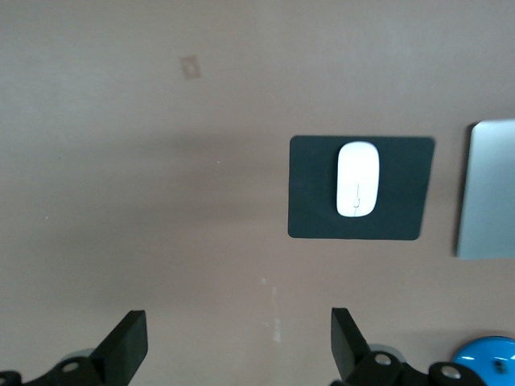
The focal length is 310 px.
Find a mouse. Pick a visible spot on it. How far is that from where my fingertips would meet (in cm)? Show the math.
Where the fingertips would meet: pixel (240, 314), depth ≈ 16.4 cm
Mouse: pixel (358, 157), depth ≈ 43.8 cm
Ahead = object depth − fingertip depth = 43.8 − 16.4 = 27.4 cm
Right of the fingertips ≈ 14.9 cm
Down from the fingertips ≈ -11.8 cm
Distance = √(ahead² + right² + down²) = √(27.4² + 14.9² + (-11.8)²) = 33.3 cm
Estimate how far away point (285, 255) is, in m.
0.509
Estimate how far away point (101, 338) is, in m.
0.589
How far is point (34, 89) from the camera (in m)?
0.450
